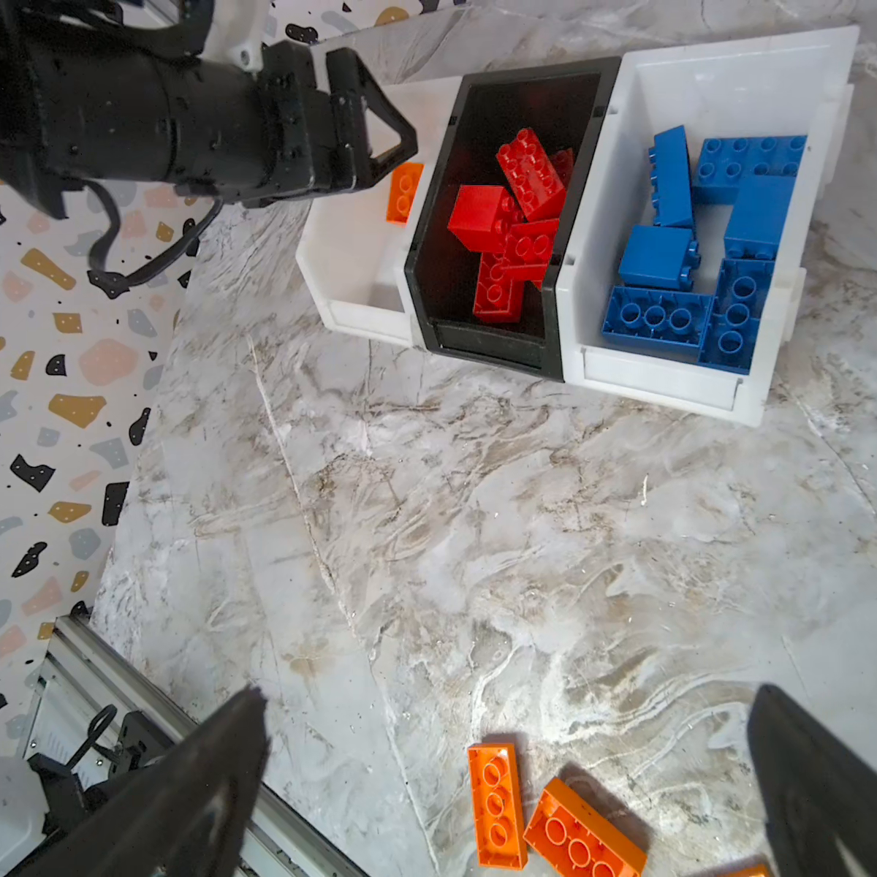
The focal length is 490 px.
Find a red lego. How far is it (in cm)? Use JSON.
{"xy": [486, 211], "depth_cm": 34.6}
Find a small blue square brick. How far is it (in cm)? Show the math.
Pixel: (661, 257)
Edge pixels: (623, 253), (699, 260)
Size in the image = sqrt((699 - 623)**2 + (260 - 253)**2) = 76 px
Real size ~ 4.7 cm
Depth = focal length * real size / size in the image = 490 * 4.7 / 76 = 30.3 cm
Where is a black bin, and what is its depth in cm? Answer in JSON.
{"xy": [554, 99], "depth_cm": 33.2}
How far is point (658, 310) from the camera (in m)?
0.313
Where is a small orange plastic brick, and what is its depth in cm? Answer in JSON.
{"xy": [491, 756], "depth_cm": 32.6}
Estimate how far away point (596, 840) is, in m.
0.284
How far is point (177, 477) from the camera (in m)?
0.566
